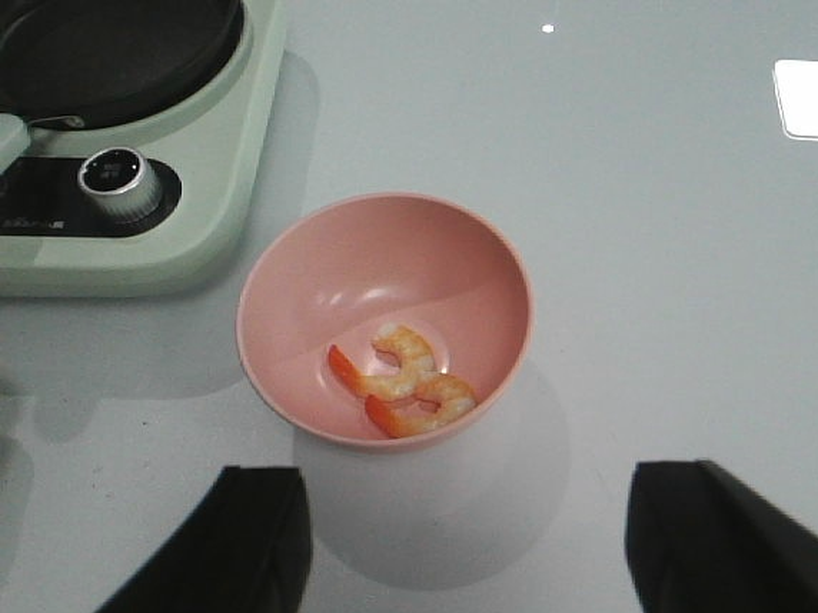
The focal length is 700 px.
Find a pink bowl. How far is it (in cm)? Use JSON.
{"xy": [366, 263], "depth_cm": 36.8}
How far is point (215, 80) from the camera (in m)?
0.387
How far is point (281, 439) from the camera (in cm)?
35.5
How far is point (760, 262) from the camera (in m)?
0.400
